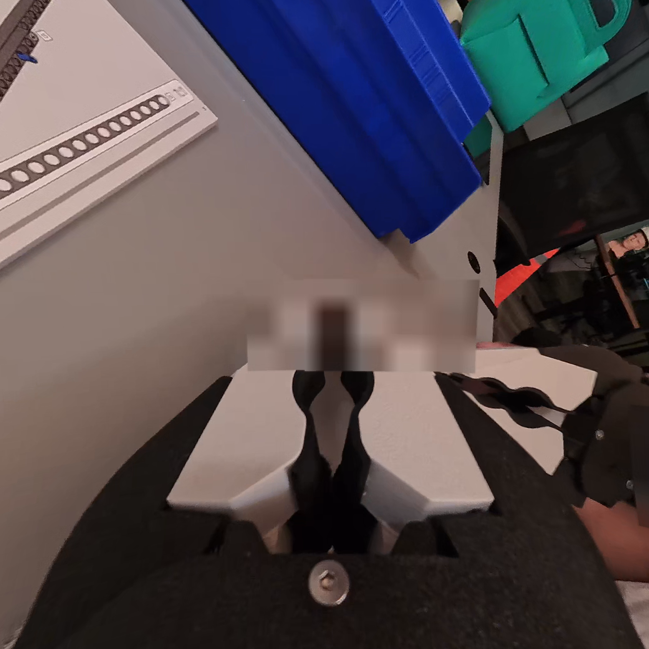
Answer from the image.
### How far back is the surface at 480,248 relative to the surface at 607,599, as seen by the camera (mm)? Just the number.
482

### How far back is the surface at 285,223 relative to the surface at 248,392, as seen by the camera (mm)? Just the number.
157

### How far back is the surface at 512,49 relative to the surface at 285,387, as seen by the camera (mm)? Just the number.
817

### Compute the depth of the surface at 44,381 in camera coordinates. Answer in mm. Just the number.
127

